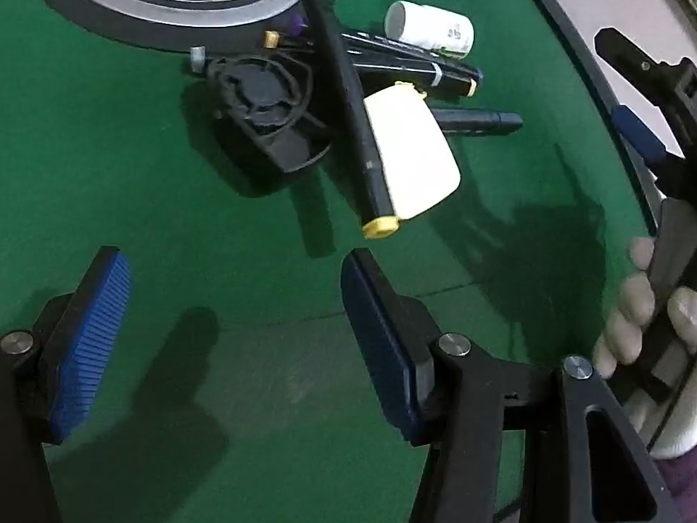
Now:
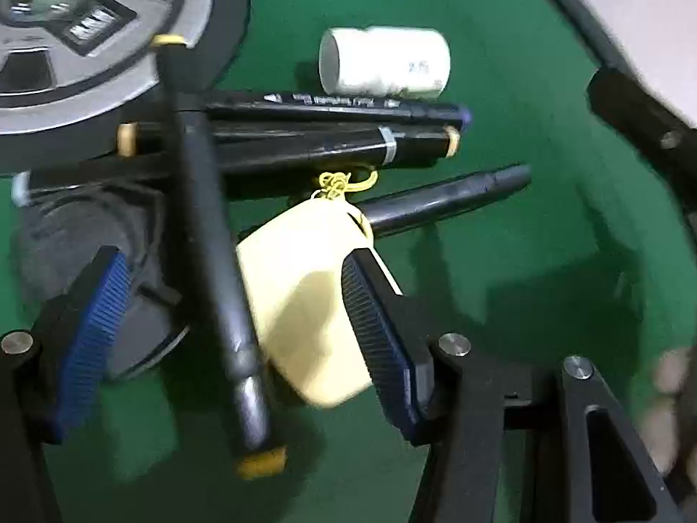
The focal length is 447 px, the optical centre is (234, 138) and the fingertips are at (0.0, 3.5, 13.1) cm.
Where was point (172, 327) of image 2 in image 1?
[318, 148]
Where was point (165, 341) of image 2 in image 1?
[311, 154]
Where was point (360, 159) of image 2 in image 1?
[419, 80]
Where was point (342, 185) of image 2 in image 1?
[413, 89]
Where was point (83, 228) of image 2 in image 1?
[259, 79]
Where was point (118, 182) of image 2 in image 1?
[279, 58]
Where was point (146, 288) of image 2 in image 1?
[302, 121]
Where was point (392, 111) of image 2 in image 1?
[435, 59]
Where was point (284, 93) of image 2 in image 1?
[369, 33]
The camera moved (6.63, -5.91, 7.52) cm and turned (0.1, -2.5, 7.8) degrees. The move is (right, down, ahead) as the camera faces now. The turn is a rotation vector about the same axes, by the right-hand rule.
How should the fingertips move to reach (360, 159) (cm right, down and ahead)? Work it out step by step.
Same point in image 1: (419, 80)
Lens distortion: too large to triangulate
Depth: about 16.8 cm
Right of the camera: about 4.9 cm
Down from the camera: about 0.8 cm
Offset = (right, down, depth) - fingertips = (4.9, 0.8, 16.8) - (0.0, 3.5, 13.1) = (4.9, -2.7, 3.7) cm
Between the fingers? no
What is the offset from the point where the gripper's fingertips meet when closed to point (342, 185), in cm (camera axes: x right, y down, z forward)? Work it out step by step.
Same point in image 1: (413, 89)
Lens distortion: small
With the camera's turn undone = (413, 89) rotated by (-0.1, 2.5, -7.8) degrees = (427, 63)
Shift in y = 63 - 185 = -122 px
Pixels from centre = 63 - 138 = -75 px
Depth = (focal length * move down - pixels from centre * move ahead) / shift = (447 * (-5.91) - (-75) * 7.52) / (-122) = (-2641.77 - (-564)) / (-122) = -2077.77 / (-122) = 17.0 cm
Right of the camera = (x - centre x) * depth / focal length = (342 - 234) * 17.0 / 447 = 4.1 cm
Down from the camera = (y - centre y) * depth / focal length = (185 - 138) * 17.0 / 447 = 1.8 cm
Offset = (right, down, depth) - fingertips = (4.1, 1.8, 17.0) - (0.0, 3.5, 13.1) = (4.1, -1.7, 3.9) cm
Between the fingers? no
